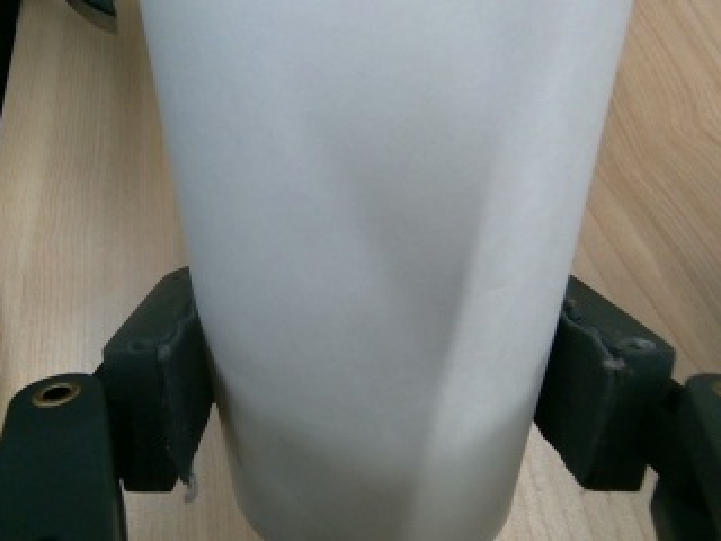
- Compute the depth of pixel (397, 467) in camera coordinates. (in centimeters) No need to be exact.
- It's 7 cm away.
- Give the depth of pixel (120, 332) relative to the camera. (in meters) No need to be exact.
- Depth: 0.07 m.
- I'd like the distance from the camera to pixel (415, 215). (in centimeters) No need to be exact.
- Pixel (415, 215) sits about 5 cm away.
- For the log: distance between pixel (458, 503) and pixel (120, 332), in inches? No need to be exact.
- About 2 in, straight-line.
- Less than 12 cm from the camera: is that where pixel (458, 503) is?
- Yes.
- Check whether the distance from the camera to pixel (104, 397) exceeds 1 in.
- Yes.
